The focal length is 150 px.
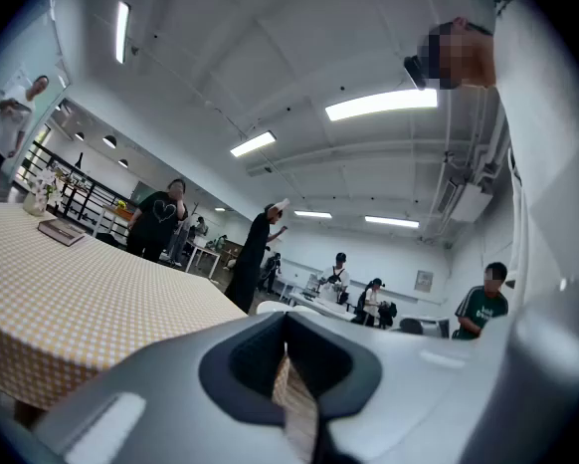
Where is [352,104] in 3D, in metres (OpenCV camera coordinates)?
(0.703, -1.393, 1.304)

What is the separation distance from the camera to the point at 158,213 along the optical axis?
142.0cm

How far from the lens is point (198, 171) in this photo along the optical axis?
332.4 cm

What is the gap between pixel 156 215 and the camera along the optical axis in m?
1.405

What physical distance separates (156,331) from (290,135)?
135.73 inches

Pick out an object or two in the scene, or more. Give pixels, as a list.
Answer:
- tablecloth (49, 291)

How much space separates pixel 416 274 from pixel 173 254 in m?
6.172

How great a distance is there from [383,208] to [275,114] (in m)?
3.415

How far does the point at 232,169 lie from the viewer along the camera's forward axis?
13.250 feet

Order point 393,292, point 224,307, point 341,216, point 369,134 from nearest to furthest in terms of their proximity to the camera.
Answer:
point 224,307
point 369,134
point 393,292
point 341,216

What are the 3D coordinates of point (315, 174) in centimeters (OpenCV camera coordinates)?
(66.4, -142.9, 362.1)

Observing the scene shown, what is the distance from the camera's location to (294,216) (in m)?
5.646

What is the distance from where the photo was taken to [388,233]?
4.223 metres

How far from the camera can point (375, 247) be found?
4332 mm

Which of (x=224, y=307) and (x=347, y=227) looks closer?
(x=224, y=307)

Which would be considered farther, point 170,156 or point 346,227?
point 346,227

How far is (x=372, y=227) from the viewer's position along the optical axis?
14.359 feet

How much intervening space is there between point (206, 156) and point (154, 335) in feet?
14.057
